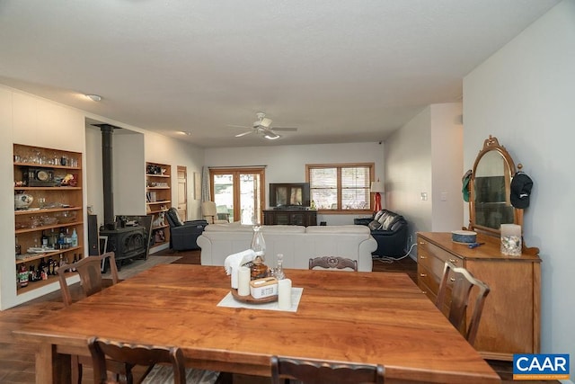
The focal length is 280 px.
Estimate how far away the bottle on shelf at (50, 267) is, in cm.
410.5
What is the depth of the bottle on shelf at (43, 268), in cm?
403.9
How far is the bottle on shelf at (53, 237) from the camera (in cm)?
421.1
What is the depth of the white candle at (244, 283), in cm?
156.1
